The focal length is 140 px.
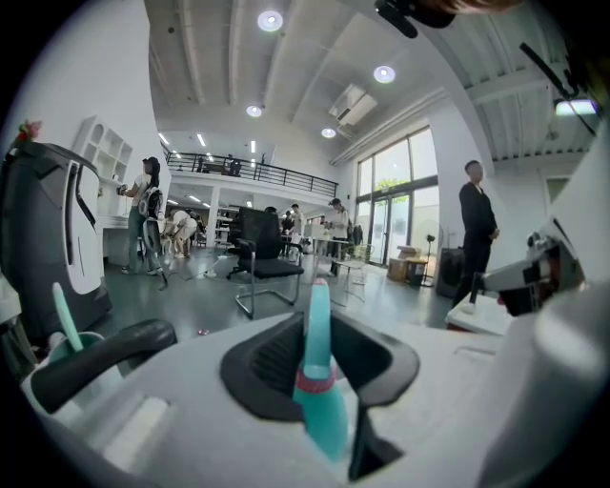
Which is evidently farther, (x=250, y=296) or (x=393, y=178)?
(x=393, y=178)

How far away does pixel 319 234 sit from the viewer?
95.63 inches

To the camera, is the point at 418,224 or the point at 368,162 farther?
the point at 368,162

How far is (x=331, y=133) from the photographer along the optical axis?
4.32m

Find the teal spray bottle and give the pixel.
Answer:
[316,318]

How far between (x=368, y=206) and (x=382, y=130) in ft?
8.68

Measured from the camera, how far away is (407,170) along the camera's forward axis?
353.1 cm

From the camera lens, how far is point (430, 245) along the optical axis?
2642 mm

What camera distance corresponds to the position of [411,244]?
3.43 metres

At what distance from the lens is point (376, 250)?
4.51 meters

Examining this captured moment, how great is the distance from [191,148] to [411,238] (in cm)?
960.9

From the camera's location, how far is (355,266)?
1625mm

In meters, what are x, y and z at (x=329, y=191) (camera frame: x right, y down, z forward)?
(0.767, -2.193, 6.126)

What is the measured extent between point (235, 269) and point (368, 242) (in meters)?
4.25

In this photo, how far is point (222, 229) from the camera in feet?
15.64

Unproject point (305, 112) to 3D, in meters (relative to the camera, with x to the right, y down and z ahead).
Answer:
(-0.249, -4.900, 4.425)

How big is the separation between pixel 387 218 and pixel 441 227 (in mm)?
1839
